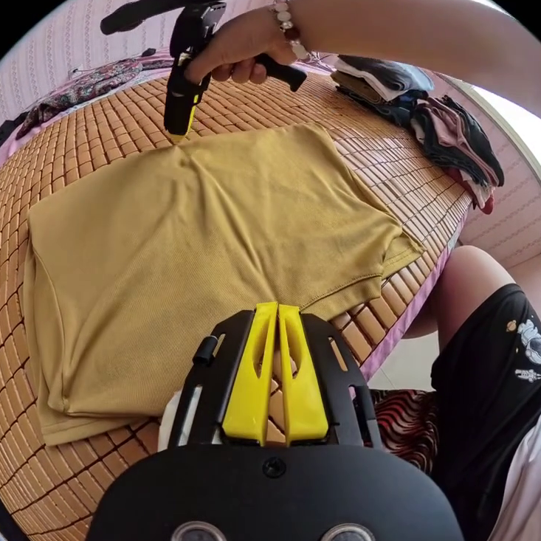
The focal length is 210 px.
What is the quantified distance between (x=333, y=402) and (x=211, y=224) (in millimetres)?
196

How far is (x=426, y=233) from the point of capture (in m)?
0.302

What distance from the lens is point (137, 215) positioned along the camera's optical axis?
0.658ft

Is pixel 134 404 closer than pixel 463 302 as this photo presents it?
Yes

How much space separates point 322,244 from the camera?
0.230 meters

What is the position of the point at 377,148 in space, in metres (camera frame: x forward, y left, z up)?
(0.409, -0.242, 0.296)

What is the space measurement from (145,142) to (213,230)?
23.0 centimetres

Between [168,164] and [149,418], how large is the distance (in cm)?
29.0

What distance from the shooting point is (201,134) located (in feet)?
0.977

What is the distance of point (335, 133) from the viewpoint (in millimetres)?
385

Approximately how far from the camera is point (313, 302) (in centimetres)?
19.4

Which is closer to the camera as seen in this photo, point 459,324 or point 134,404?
point 134,404

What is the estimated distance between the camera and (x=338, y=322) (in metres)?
0.193

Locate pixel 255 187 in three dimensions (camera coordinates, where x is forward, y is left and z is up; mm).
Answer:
(250, 20, 104)

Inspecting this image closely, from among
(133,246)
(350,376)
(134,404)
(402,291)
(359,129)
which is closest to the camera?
(350,376)

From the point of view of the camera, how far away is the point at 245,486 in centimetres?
3.3

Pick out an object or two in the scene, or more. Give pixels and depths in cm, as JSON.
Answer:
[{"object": "yellow short sleeve", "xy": [207, 253], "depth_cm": 19.6}]

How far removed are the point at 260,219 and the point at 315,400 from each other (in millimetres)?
196
